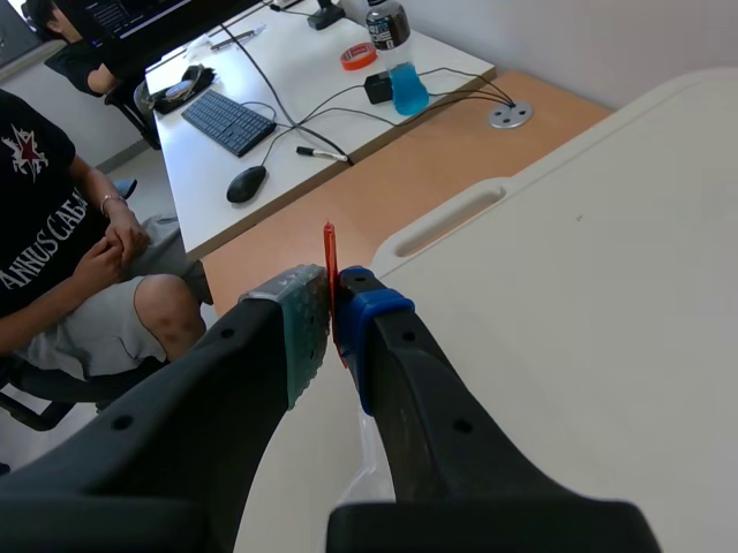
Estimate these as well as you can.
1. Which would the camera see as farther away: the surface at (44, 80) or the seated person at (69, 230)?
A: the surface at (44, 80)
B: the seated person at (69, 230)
A
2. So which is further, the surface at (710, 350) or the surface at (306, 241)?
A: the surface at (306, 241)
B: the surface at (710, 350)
A
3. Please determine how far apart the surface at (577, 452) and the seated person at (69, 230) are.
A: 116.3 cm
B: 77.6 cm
A
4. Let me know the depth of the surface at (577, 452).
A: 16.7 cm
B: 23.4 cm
B
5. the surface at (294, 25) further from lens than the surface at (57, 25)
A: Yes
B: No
B
